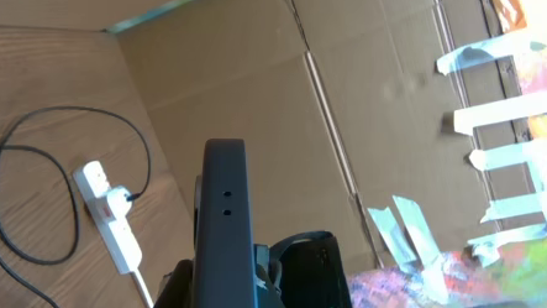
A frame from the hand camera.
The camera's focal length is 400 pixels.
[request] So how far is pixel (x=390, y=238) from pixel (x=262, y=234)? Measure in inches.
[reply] My estimate is 13.1 inches.
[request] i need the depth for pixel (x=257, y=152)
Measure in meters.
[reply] Around 1.050 meters.
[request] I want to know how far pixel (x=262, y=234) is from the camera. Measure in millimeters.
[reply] Depth: 1106 millimeters.
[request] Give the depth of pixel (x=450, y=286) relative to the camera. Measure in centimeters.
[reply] It's about 112.3 centimeters away.
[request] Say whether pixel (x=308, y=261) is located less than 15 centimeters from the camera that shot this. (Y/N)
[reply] N
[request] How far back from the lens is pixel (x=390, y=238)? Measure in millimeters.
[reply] Roughly 1091 millimeters from the viewpoint.
